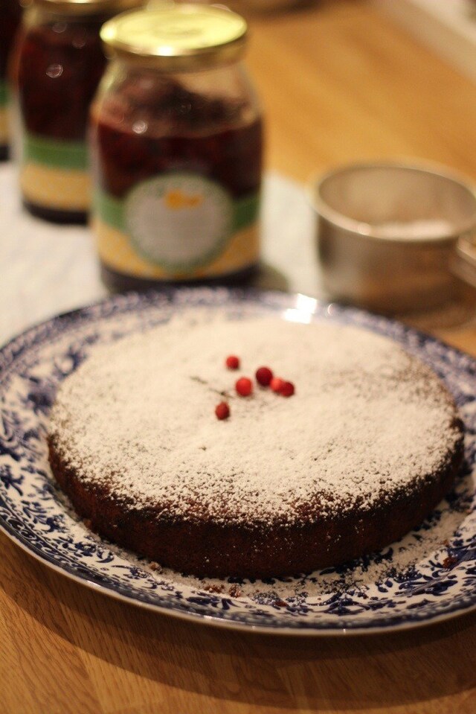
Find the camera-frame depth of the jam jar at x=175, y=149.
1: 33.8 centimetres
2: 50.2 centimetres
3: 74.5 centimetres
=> 3
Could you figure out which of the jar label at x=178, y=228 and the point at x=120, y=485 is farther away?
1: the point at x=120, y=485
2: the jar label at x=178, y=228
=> 2
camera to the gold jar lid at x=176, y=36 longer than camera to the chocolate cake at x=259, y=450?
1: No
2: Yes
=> 2
